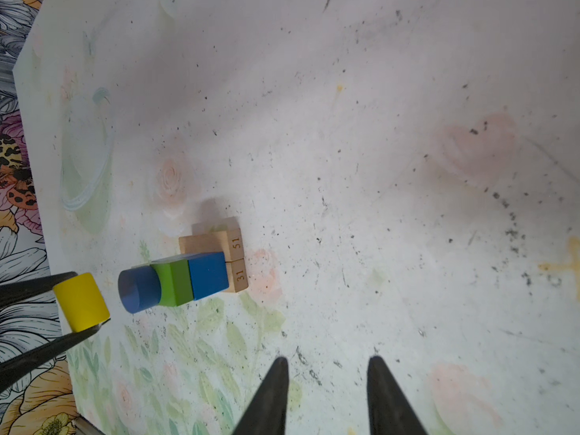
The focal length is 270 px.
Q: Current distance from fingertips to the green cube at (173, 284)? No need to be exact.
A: Close to 14 centimetres.
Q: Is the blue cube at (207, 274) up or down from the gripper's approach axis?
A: Go down.
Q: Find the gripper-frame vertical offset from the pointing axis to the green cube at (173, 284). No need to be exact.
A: Move the gripper 4 centimetres down.
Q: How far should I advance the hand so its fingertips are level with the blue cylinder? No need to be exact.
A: About 8 centimetres along the axis.
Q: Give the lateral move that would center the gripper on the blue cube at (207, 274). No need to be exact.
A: It comes to 9 centimetres left.
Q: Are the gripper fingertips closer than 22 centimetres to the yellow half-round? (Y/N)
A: Y
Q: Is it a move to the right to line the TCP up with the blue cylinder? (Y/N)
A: N
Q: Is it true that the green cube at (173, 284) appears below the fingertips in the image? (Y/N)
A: N.
